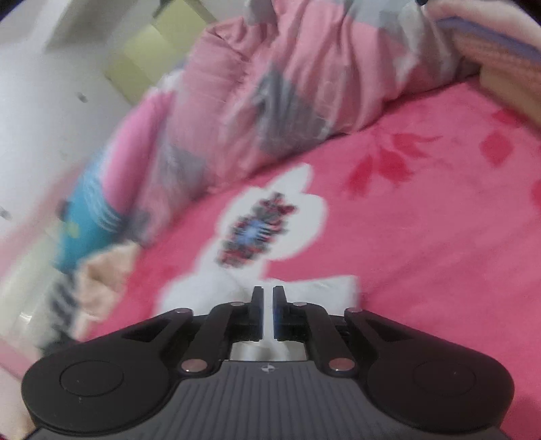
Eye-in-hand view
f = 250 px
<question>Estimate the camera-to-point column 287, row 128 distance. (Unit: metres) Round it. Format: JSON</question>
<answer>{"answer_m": 0.38}</answer>
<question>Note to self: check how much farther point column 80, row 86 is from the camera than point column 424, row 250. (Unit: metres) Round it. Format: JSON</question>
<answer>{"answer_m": 1.27}</answer>
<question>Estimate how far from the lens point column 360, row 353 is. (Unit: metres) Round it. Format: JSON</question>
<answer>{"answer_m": 0.07}</answer>
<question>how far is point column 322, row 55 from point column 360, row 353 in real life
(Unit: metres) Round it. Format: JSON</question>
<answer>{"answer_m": 0.38}</answer>
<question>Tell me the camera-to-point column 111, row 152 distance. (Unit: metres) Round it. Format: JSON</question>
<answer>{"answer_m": 0.61}</answer>
